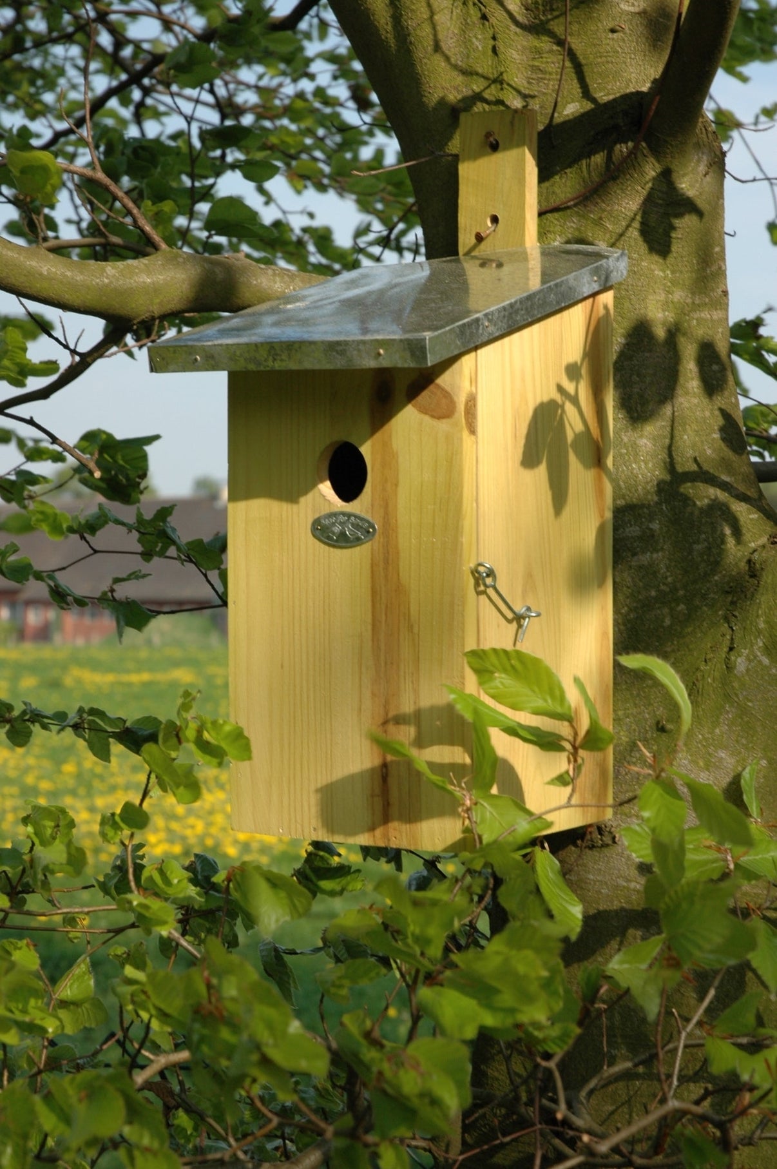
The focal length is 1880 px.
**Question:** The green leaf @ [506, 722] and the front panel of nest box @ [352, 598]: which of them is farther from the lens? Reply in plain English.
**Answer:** The front panel of nest box.

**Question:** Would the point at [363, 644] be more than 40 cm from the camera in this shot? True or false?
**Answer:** True

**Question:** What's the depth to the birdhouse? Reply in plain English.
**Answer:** That's 88.6 cm.

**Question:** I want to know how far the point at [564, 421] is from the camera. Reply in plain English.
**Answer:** About 94.8 cm.

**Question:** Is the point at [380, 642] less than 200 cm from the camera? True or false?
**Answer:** True

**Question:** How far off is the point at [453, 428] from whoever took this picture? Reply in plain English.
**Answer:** It's 87.7 cm away.

